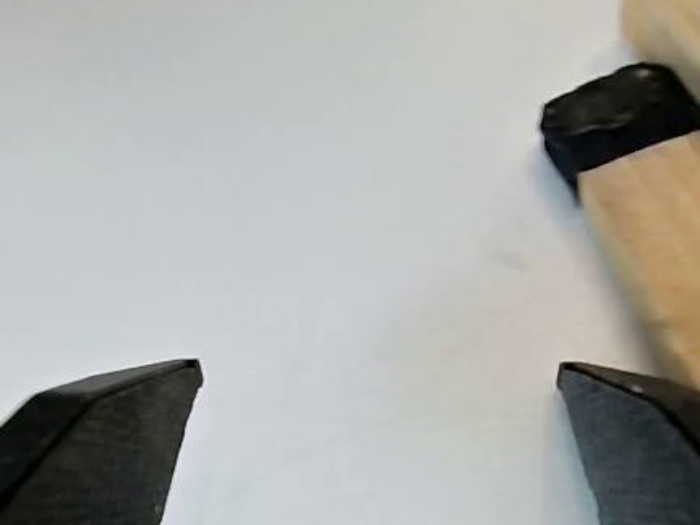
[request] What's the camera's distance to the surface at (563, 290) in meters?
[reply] 0.109
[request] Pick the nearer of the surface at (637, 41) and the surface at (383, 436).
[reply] surface at (383, 436)
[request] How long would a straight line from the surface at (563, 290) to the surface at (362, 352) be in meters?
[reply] 0.049
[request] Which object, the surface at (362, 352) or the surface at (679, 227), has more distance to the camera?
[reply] surface at (362, 352)
